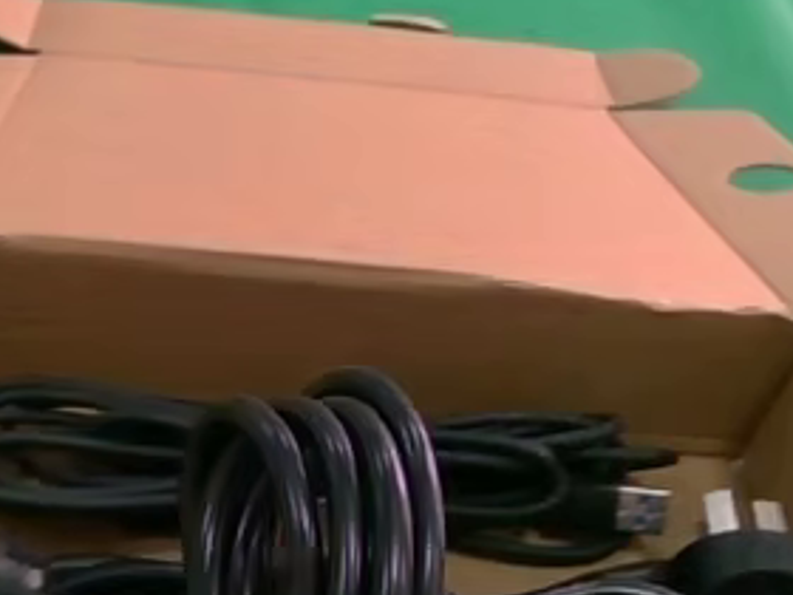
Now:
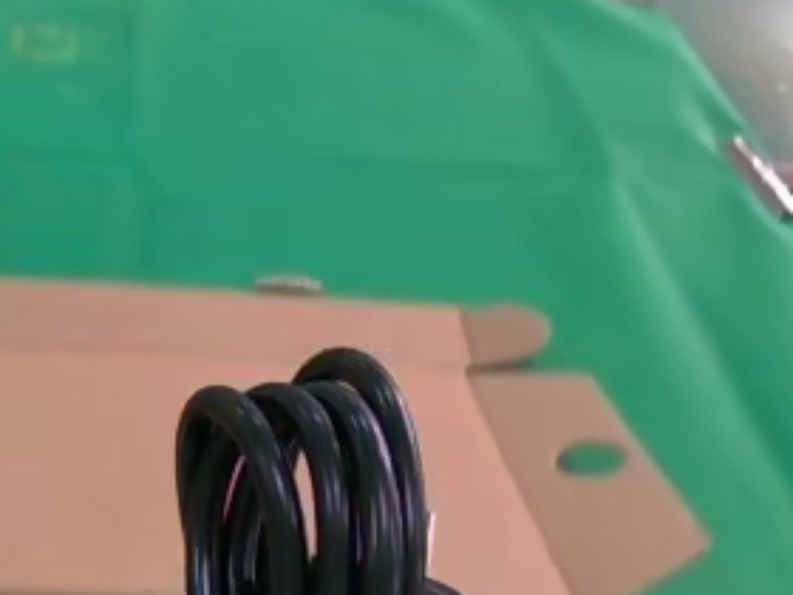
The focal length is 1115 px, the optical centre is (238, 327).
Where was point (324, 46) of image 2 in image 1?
out of view
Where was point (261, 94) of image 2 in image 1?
out of view
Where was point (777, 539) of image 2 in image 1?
out of view
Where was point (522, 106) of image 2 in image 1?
out of view
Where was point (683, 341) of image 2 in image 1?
out of view
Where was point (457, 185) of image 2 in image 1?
out of view
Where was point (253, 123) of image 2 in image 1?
out of view
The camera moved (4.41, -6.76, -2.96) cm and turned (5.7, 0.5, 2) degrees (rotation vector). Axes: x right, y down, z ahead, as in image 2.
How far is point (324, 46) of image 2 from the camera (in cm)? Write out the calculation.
Match in image 1: out of view, so can't triangulate
Depth by eye ≈ 72.6 cm
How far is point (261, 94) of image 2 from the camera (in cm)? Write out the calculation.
Match in image 1: out of view, so can't triangulate
Depth by eye ≈ 67.0 cm
